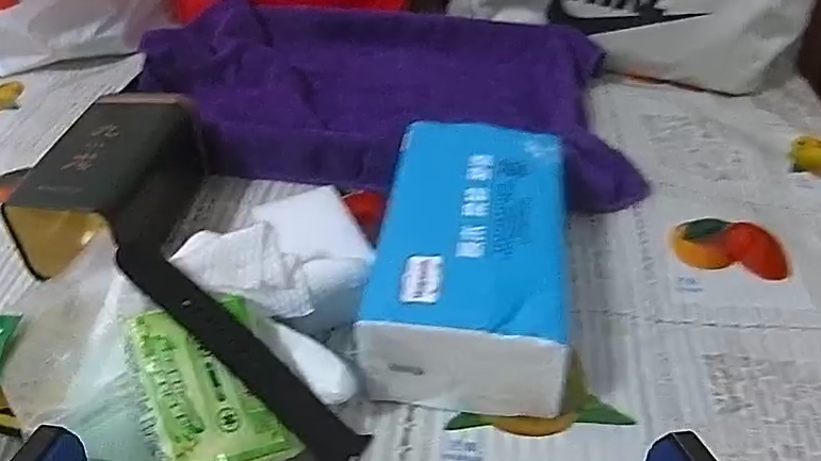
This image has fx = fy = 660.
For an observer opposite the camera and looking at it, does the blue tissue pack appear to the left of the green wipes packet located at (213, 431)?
Yes.
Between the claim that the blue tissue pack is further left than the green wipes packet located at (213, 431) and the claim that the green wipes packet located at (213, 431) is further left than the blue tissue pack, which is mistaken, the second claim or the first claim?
The first claim.
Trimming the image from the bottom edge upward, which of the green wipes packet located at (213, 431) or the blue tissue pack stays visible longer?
The blue tissue pack.
